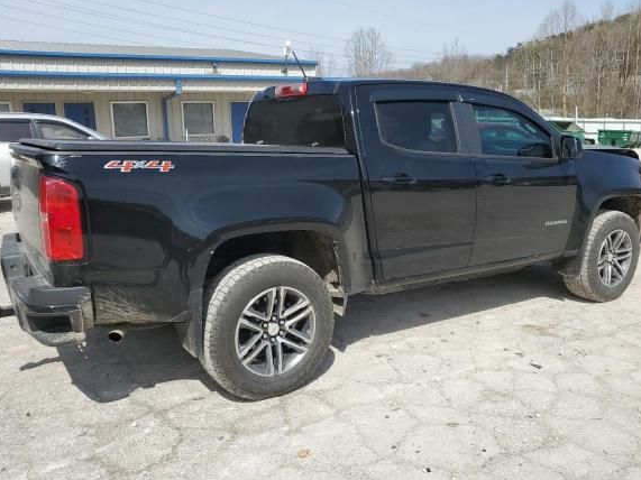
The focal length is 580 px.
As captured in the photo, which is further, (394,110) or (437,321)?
(437,321)

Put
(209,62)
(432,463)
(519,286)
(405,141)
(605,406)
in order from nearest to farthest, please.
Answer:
(432,463) < (605,406) < (405,141) < (519,286) < (209,62)

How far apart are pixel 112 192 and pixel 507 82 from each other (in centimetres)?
6422

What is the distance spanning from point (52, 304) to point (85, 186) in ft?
1.93

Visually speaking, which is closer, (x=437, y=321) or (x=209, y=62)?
(x=437, y=321)

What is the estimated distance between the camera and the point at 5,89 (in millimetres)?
17512

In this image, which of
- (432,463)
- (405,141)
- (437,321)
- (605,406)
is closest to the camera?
(432,463)

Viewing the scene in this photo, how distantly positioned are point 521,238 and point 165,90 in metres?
17.5

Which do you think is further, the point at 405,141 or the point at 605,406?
the point at 405,141

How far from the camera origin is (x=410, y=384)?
3.63 m

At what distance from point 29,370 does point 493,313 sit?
3589 millimetres

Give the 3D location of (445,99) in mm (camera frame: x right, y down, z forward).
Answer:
(890, -1006, 4178)

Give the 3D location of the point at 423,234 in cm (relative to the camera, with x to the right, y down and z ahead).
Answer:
(70, -3, 393)

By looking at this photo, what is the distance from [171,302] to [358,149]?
1.49 meters

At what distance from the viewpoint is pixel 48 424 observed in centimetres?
313

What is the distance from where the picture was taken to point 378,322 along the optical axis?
15.6ft

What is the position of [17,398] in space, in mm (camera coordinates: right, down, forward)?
(-1792, 939, 3411)

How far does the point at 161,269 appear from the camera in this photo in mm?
2991

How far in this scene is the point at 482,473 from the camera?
2.71 metres

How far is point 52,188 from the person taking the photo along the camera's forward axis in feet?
8.99

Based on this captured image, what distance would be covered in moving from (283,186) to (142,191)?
2.62 feet

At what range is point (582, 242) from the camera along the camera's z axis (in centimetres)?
496

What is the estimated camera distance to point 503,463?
9.14 feet
